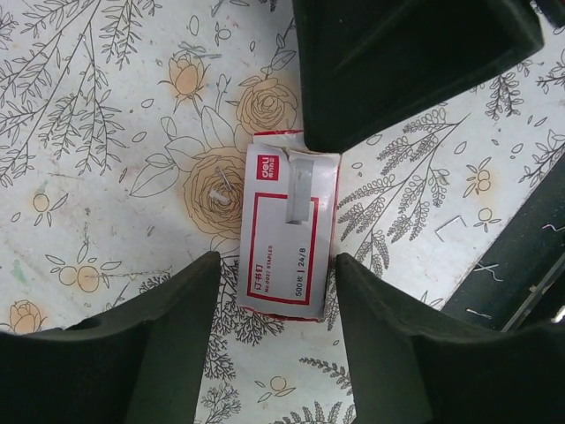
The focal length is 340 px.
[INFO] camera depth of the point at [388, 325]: 77mm
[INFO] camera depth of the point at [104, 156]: 156mm
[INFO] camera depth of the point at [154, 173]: 155mm
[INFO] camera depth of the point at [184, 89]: 152mm
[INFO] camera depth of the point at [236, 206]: 154mm
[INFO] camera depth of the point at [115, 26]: 152mm
